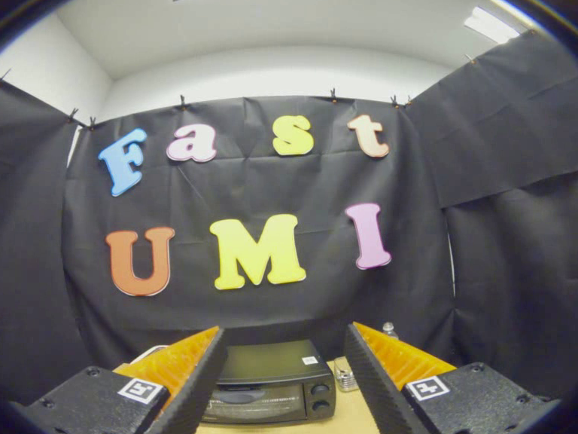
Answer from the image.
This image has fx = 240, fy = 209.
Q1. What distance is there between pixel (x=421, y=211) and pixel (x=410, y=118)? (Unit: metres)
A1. Roughly 0.733 m

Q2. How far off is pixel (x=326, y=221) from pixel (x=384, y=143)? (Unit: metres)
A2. Roughly 0.630 m

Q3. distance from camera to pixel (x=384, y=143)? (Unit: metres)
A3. Roughly 1.192 m

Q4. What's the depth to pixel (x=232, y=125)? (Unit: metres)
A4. Roughly 1.154 m

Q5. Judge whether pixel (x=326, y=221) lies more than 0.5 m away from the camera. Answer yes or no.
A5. Yes

